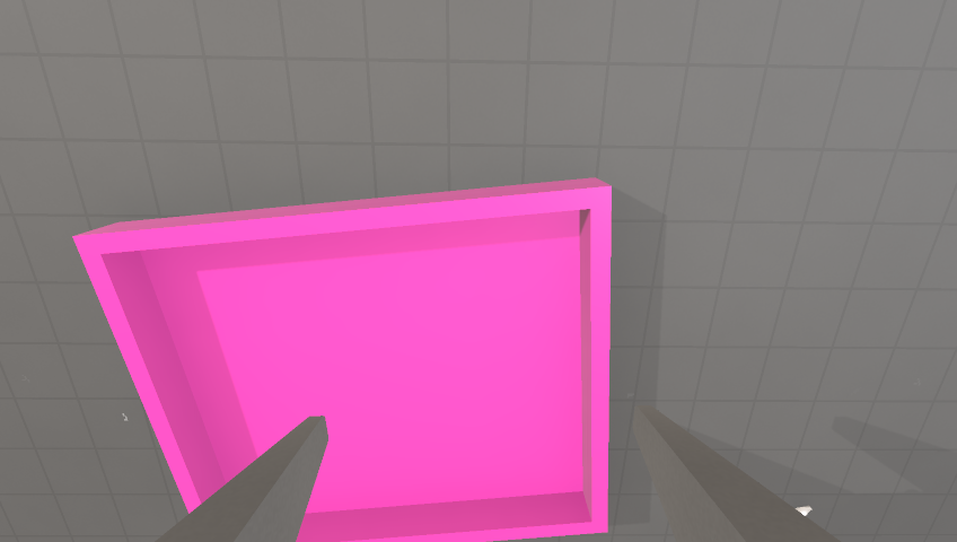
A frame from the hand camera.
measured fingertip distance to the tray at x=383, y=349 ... 8.2 cm.
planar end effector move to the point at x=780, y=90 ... Right 9.3 cm; up 6.2 cm.
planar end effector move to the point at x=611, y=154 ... Right 4.3 cm; up 4.4 cm.
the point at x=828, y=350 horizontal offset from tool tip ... Right 13.3 cm.
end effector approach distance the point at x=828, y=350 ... 7.3 cm.
